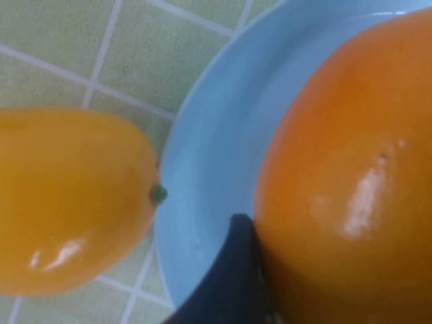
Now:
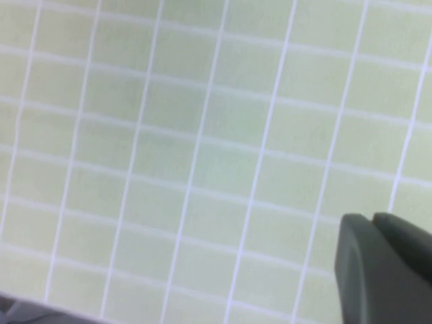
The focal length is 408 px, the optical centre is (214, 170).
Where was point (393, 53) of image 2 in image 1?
out of view
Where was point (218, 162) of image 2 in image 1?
out of view
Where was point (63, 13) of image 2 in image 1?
out of view
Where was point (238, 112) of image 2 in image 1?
out of view
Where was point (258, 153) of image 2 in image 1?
out of view
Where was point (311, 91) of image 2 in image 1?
out of view
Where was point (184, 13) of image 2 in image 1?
out of view
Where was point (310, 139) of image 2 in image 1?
out of view
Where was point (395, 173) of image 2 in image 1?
out of view
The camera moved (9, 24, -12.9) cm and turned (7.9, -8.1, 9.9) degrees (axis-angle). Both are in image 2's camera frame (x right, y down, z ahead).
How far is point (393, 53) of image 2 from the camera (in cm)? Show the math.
In image 1: out of view, so can't triangulate
Estimated depth ≈ 29.4 cm
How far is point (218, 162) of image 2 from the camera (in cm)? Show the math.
In image 1: out of view, so can't triangulate
Estimated depth ≈ 31.3 cm
